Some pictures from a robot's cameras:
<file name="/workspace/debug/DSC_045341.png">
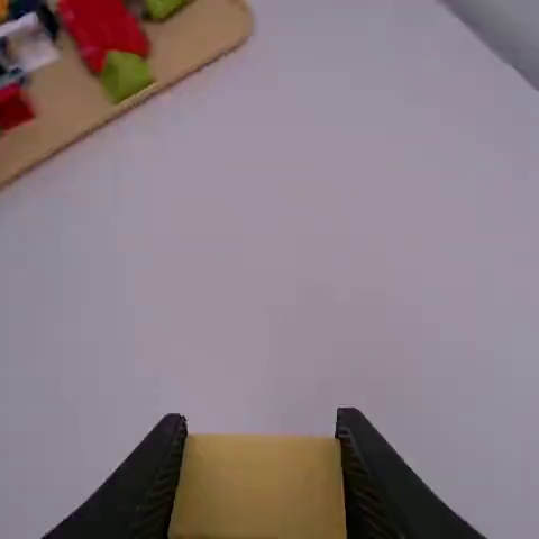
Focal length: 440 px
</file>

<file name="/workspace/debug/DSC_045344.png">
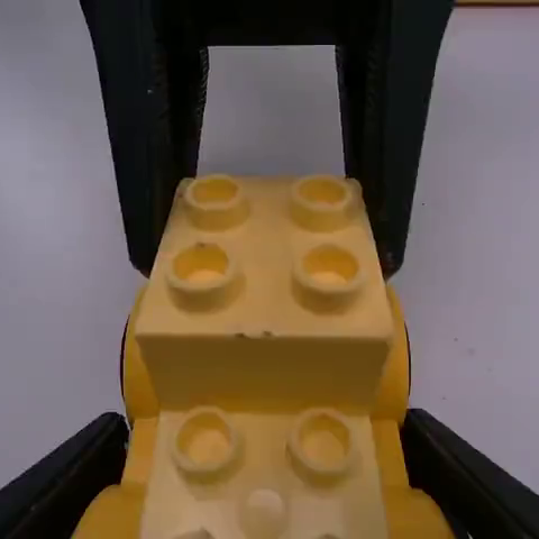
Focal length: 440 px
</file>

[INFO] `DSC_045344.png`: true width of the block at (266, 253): 3.4 centimetres
